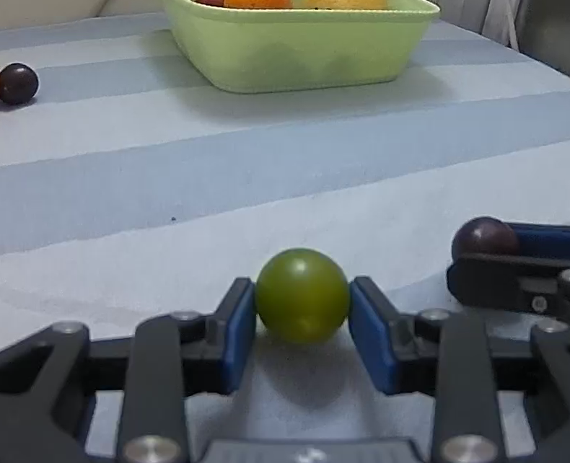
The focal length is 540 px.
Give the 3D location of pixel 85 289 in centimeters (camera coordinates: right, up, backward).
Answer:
(-6.6, -2.0, -17.0)

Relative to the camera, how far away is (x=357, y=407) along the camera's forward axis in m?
0.15

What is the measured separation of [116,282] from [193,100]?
5.71 inches

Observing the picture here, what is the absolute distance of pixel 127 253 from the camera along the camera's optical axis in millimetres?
187

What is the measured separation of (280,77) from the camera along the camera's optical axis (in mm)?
300

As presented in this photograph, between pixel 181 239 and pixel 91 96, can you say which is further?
pixel 91 96

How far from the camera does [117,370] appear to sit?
0.10 metres

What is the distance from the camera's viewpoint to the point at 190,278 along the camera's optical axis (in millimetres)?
182

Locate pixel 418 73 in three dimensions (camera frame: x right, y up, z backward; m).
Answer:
(0.095, 0.111, -0.362)

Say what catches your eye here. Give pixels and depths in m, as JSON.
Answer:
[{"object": "striped cloth", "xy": [153, 175], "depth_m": 0.226}, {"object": "green fruit", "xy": [302, 296], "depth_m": 0.142}]

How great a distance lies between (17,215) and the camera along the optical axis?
194mm

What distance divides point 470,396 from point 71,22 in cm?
43.2

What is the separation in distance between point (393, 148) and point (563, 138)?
128 mm

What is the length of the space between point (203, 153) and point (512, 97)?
0.23 m

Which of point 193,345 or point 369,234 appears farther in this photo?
point 369,234

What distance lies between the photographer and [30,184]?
210 millimetres

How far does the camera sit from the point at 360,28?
289 millimetres

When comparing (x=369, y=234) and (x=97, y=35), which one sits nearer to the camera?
(x=369, y=234)
